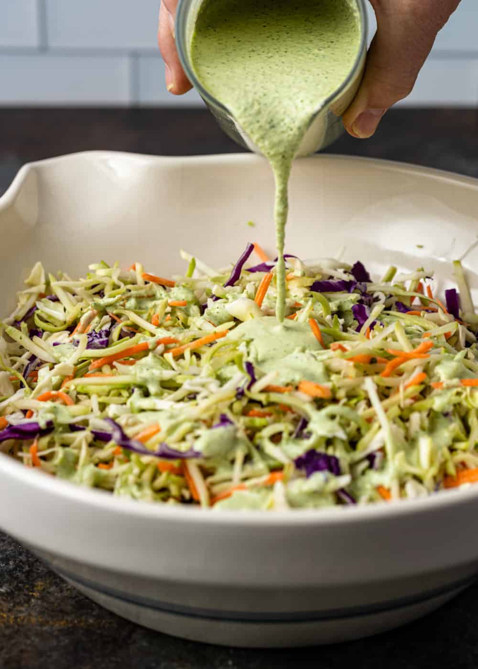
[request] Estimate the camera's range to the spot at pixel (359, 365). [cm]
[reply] It's roughly 53.4 centimeters from the lens.
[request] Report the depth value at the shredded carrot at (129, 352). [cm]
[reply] I'd estimate 57.3 centimeters.
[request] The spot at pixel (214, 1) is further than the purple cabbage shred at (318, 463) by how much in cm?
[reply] It's 10.5 centimeters farther away.
